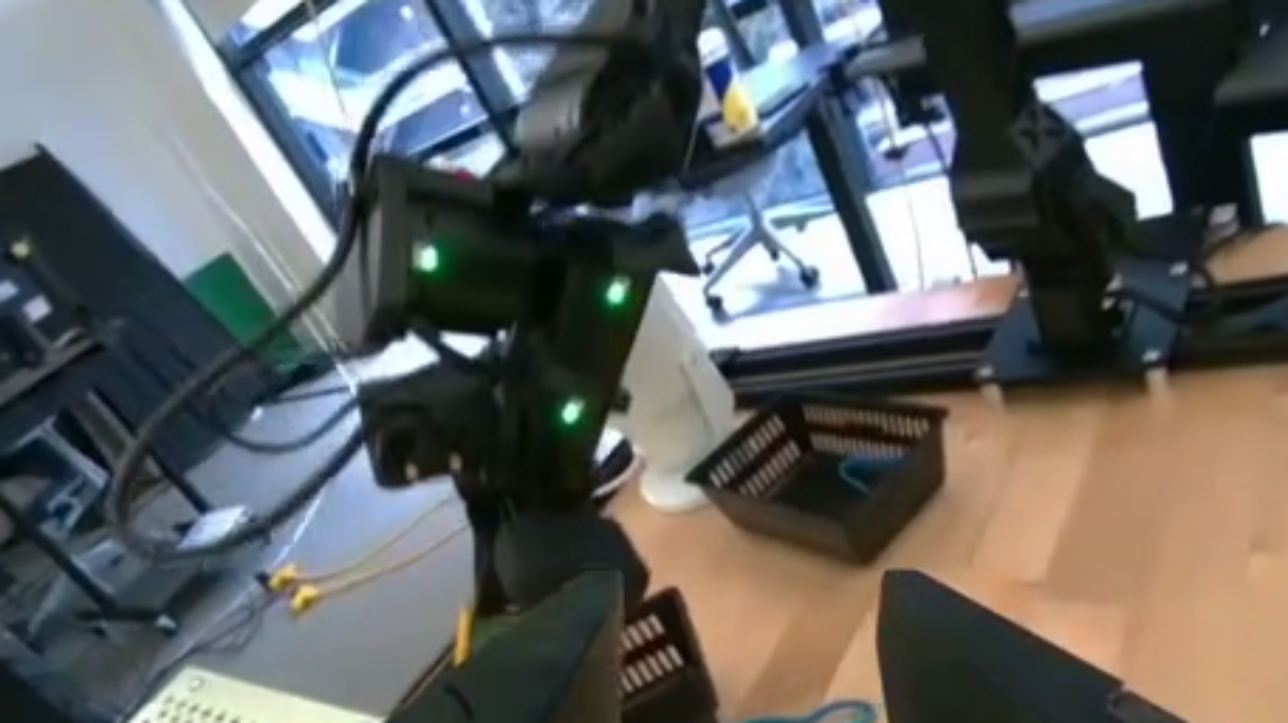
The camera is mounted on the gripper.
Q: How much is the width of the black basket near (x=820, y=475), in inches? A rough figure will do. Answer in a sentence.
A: The width of the black basket near (x=820, y=475) is 7 inches.
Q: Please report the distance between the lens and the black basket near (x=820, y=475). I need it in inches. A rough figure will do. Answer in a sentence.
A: The z-distance from the camera to the black basket near (x=820, y=475) is 26 inches.
